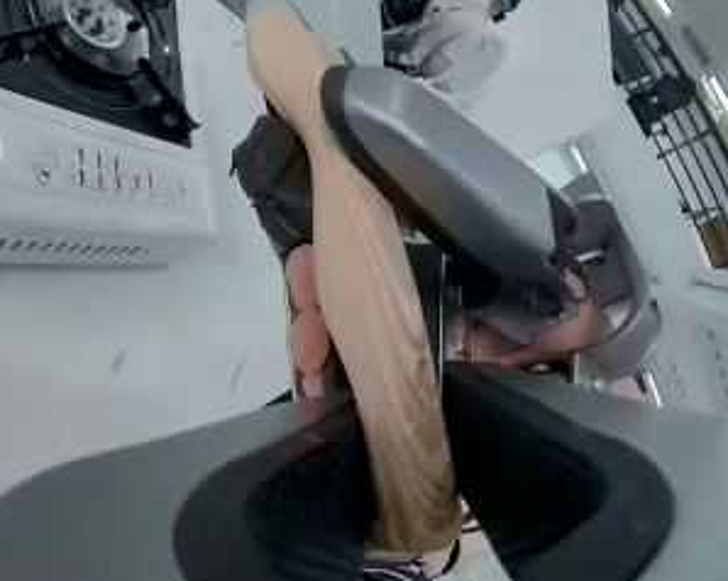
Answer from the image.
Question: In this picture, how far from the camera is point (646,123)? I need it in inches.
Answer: 132.0 in.

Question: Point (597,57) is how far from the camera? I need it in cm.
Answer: I'd say 208.1 cm.

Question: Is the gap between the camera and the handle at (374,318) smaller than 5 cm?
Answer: no

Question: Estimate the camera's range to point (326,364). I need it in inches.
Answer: The camera is 4.3 in from point (326,364).

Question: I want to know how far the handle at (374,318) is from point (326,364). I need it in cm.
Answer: 2.5 cm

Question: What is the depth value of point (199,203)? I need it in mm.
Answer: I'd estimate 368 mm.

